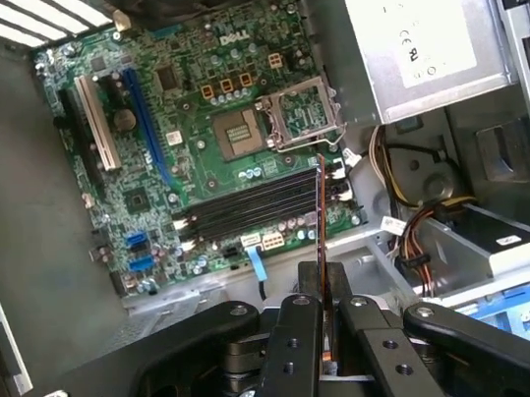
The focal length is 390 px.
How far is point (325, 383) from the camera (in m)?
0.08
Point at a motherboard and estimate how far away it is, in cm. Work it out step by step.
Location: (196, 124)
Endpoints: (76, 177), (332, 101)
Apparent span = sqrt((332 - 76)^2 + (177 - 101)^2) = 267 px
True span: about 24.6 cm
Depth = focal length * true span / apparent span = 390 * 24.6 / 267 = 35.9 cm
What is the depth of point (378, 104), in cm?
21.8
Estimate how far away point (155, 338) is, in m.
0.10
